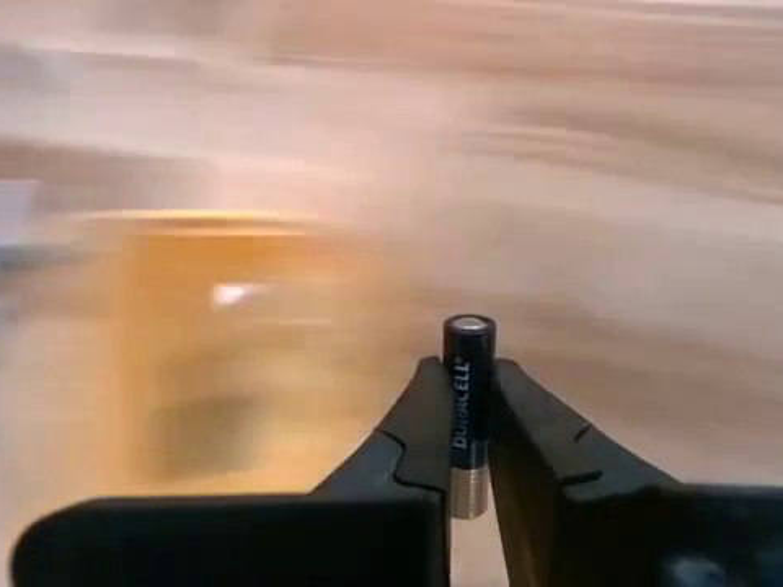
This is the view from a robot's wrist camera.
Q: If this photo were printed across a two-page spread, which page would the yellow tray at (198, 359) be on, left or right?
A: Left.
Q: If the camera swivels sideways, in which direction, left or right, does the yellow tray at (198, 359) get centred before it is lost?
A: Left.
